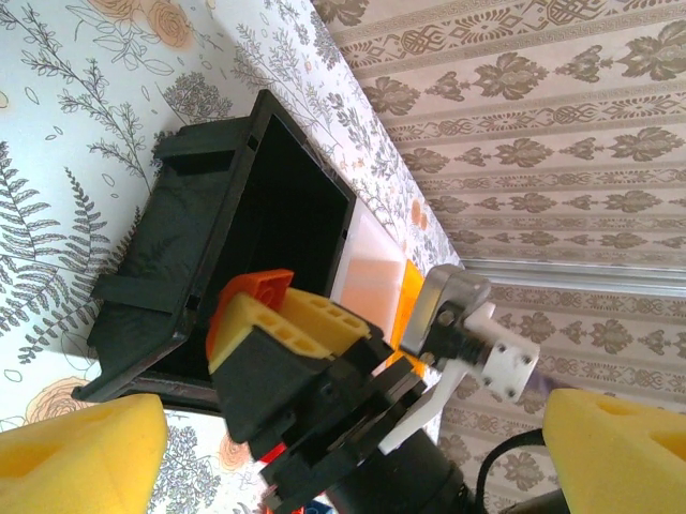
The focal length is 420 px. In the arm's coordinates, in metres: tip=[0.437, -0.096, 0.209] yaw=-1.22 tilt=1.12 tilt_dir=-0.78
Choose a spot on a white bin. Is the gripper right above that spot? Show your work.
White bin: at (369, 281)
Going straight down, the gripper lands: left of the picture
Offset right in the picture ≈ 0.297 m
Offset up in the picture ≈ -0.009 m
Picture right, in the arm's axes = (cos(yaw), sin(yaw)) = (cos(-1.22), sin(-1.22)) = (0.344, -0.939)
Picture up, in the arm's axes = (-sin(yaw), cos(yaw)) = (0.939, 0.344)
Move = offset right × picture right + offset up × picture up = 0.297 × (0.344, -0.939) + (-0.009) × (0.939, 0.344) = (0.094, -0.282) m
New position = tip + move = (0.437, -0.096) + (0.094, -0.282) = (0.531, -0.378) m
Length of the move = √(0.094² + (-0.282)²) = 0.297 m
Lined up (within 0.02 m)? 0.297 ≥ 0.02, so no
